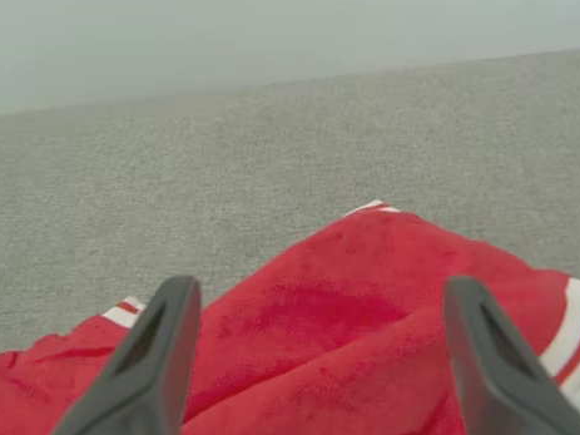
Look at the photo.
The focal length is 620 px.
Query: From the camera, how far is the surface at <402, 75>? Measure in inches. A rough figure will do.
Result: 17 inches
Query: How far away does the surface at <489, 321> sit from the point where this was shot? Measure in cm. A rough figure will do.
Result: 9 centimeters
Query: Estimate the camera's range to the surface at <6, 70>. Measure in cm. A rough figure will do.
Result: 67 centimeters
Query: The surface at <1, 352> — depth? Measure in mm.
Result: 256 millimeters
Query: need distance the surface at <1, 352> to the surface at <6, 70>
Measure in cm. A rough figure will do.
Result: 49 centimeters
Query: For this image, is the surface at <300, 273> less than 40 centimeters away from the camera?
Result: yes
